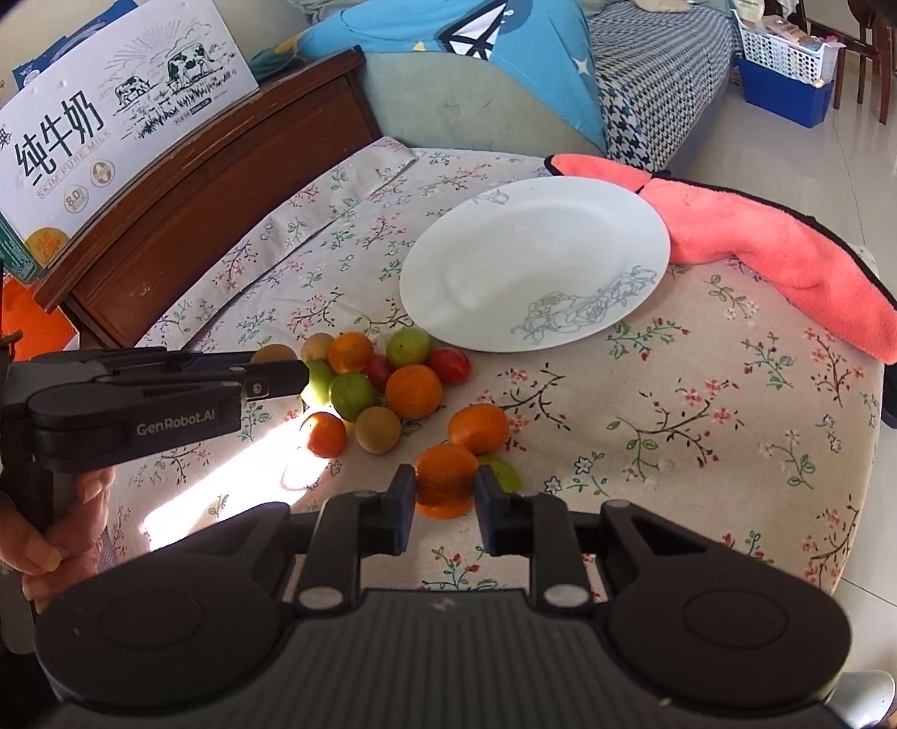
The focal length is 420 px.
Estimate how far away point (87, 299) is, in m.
0.316
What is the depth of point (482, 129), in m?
0.441
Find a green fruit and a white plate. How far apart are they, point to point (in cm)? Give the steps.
Green fruit: pixel (353, 393), depth ≈ 25.1 cm
White plate: pixel (543, 262), depth ≈ 29.6 cm
Gap in the image plane ≈ 16.1 cm
Depth gap = 29.6 − 25.1 = 4.5 cm
Total distance = √(gap in the image plane² + depth gap²) = √(16.1² + 4.5²) = 16.7 cm
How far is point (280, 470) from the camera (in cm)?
26.2
